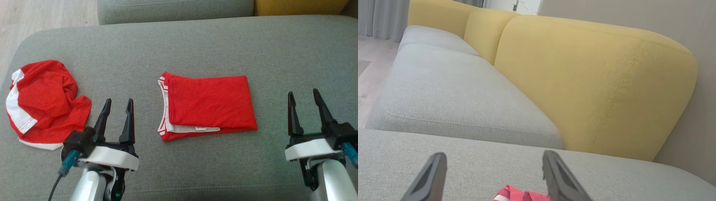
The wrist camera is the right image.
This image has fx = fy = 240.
Give me the range from the camera to the yellow backrest near 597,83.
(A) 30.3 inches (B) 51.0 inches
A

What's the spatial distance between the point at 488,101 and the yellow backrest near 597,83?
(A) 111.1 inches (B) 12.8 inches (C) 26.2 inches (D) 54.0 inches
B

Range to the point at 485,88?
(A) 51.9 inches (B) 33.5 inches
B

Who's farther from the camera here, the point at 447,144 or the point at 519,50?
(A) the point at 519,50 (B) the point at 447,144
A

Order the point at 445,58 and the point at 488,101 by distance to the camera: which is closest?
(A) the point at 488,101 (B) the point at 445,58
A

Estimate how far from the lens the point at 554,13 is.
(A) 33.1 inches (B) 69.2 inches
B

